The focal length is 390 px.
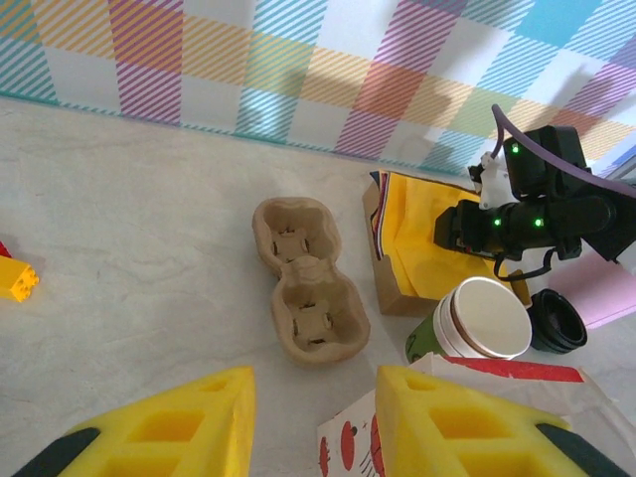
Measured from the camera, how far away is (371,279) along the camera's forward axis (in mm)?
553

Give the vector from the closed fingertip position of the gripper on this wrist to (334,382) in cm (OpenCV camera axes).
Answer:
(2.5, 13.2, 36.5)

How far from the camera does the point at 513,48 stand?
0.557 m

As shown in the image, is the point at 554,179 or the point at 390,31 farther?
the point at 390,31

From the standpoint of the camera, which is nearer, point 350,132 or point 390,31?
point 390,31

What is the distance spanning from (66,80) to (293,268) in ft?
1.417

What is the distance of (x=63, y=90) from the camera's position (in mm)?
565

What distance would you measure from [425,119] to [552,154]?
0.990 feet

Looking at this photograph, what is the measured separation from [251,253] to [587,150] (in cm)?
68.0

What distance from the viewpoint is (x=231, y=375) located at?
0.084m

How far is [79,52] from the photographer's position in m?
0.520

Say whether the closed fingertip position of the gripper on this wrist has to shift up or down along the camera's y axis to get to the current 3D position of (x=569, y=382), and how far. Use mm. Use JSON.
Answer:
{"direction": "down", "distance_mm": 54}

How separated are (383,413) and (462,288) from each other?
357 millimetres

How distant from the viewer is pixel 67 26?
493 millimetres

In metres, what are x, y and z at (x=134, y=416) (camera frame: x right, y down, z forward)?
(-0.031, 0.031, 0.067)

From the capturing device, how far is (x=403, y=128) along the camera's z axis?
2.191ft

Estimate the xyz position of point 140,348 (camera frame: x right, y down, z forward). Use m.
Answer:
(-0.185, 0.117, 0.417)

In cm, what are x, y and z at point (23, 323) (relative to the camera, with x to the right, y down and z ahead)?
(-29.7, 8.6, 39.7)

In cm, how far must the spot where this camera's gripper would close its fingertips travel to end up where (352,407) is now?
26.4

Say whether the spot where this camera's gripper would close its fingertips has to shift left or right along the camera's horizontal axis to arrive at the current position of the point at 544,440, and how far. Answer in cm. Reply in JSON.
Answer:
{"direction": "right", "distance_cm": 3.5}

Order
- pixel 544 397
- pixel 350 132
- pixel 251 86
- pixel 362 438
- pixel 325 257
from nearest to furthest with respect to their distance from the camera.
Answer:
pixel 544 397
pixel 362 438
pixel 325 257
pixel 251 86
pixel 350 132

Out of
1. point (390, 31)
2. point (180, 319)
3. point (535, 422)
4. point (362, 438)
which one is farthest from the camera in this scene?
point (390, 31)

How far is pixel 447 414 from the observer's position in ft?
0.233

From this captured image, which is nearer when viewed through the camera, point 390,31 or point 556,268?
point 390,31

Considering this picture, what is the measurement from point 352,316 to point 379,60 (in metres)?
0.368

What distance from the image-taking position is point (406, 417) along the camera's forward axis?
0.219 ft

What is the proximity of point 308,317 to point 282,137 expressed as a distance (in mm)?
334
